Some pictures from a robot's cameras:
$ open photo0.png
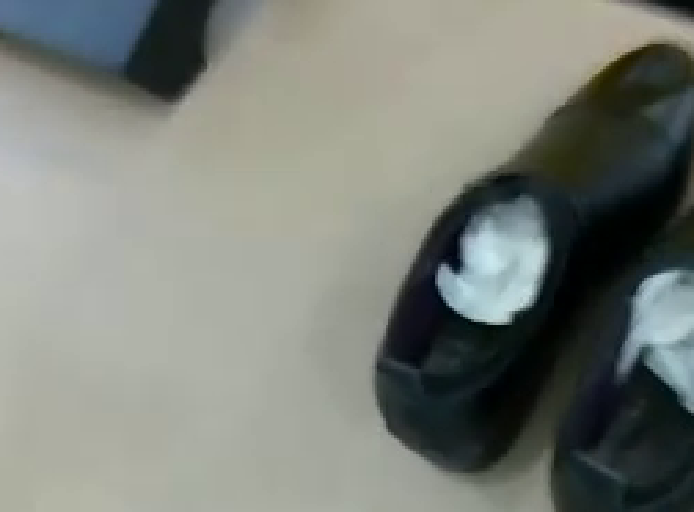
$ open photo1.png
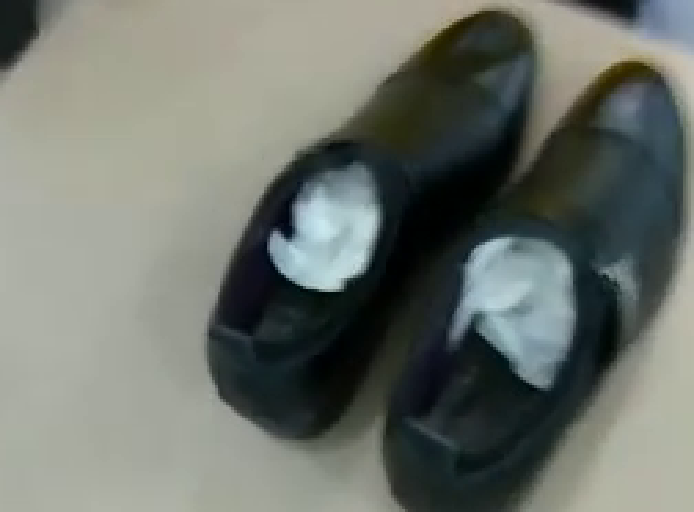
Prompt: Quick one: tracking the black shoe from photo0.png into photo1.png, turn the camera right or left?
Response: left

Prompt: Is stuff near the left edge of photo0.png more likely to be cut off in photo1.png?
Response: yes

